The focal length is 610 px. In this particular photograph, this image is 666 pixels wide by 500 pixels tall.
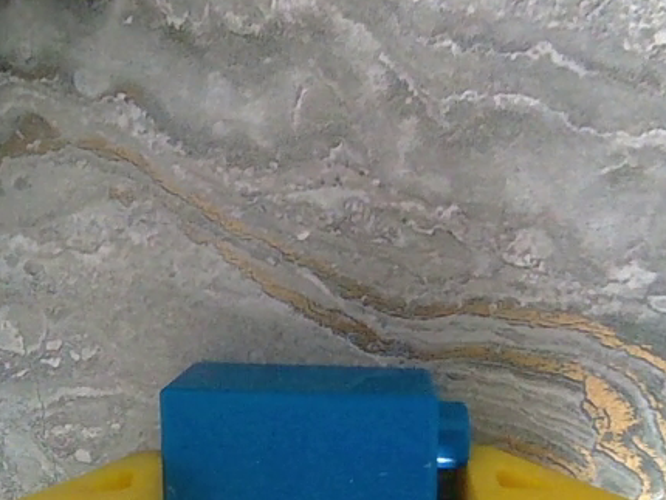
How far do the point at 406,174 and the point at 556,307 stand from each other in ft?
0.099

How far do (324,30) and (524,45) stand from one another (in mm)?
30

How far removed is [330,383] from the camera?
0.088m

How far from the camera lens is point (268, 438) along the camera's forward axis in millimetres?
82

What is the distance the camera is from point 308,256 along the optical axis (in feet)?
0.316

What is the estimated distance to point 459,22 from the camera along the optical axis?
9.2 cm

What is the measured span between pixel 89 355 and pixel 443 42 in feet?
0.250

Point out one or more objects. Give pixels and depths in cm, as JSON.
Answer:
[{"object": "blue brick", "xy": [295, 483], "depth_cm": 8.2}]

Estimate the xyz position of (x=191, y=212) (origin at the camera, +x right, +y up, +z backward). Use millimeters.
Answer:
(-23, 6, -97)

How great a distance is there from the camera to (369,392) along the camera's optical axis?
3.26 inches

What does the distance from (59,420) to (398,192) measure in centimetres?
6.9

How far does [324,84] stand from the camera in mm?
94

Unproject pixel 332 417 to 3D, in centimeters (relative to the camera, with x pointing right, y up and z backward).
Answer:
(0.0, -2.2, -8.1)

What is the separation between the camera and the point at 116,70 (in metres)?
0.097

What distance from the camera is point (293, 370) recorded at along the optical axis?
0.306 ft
